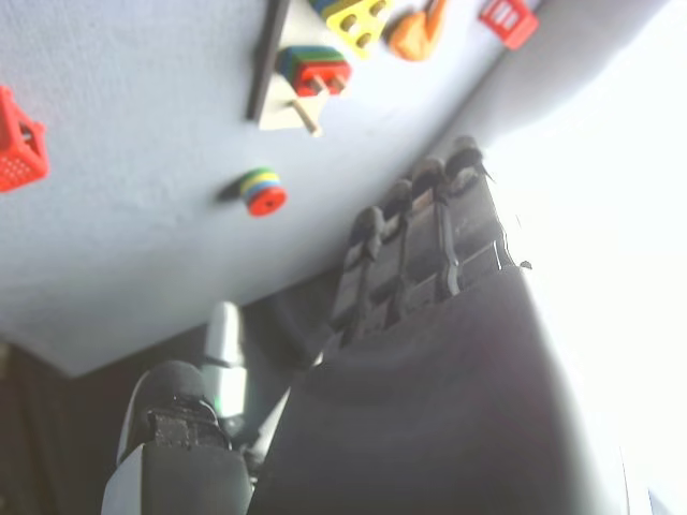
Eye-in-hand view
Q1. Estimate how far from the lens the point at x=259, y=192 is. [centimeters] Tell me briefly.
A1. About 39.9 cm.

